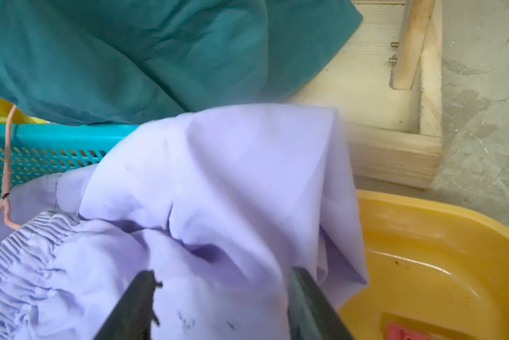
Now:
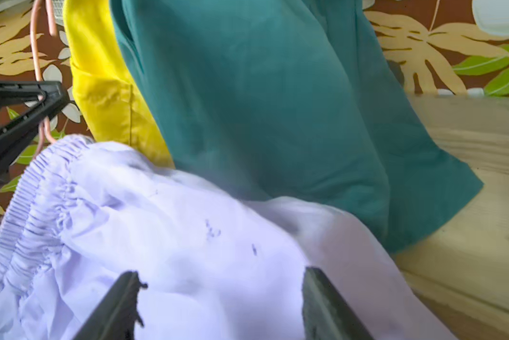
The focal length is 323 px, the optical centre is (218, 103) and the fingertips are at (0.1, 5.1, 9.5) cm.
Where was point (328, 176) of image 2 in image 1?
out of view
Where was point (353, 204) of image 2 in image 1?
[222, 38]
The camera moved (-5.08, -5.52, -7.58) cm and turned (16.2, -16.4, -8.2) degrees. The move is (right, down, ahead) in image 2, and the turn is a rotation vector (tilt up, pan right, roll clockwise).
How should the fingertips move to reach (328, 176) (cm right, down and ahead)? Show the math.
Match in image 1: out of view, so can't triangulate
Estimated depth ≈ 25.8 cm
Right of the camera ≈ 8.8 cm
Down from the camera ≈ 5.4 cm
Offset = (right, down, depth) − fingertips = (8.8, 5.4, 25.8) − (0.1, 5.1, 9.5) = (8.7, 0.3, 16.3) cm
Would the fingertips close on that exact spot? no
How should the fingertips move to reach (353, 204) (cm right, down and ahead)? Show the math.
Match in image 1: (222, 38)
Lens distortion: small, but non-square pixels can throw off triangulation
Estimated depth ≈ 27.8 cm
Right of the camera ≈ 11.7 cm
Down from the camera ≈ 8.1 cm
Offset = (right, down, depth) − fingertips = (11.7, 8.1, 27.8) − (0.1, 5.1, 9.5) = (11.6, 3.0, 18.3) cm
Would the fingertips close on that exact spot? no
